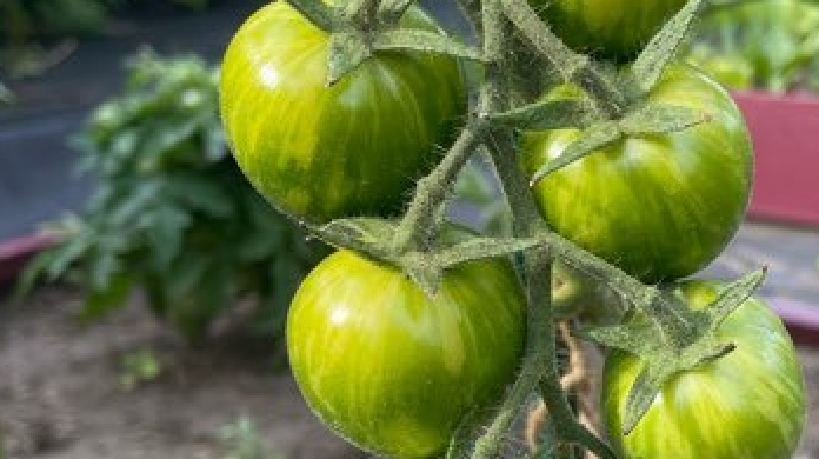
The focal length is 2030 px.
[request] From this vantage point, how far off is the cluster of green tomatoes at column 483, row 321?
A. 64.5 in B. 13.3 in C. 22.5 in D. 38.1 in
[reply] B
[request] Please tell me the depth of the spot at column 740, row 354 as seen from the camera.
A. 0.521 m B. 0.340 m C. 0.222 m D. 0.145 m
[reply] B
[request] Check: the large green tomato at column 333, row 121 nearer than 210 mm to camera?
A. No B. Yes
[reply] A
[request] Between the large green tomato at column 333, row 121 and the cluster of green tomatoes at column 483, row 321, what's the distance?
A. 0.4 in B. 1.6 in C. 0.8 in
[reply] B
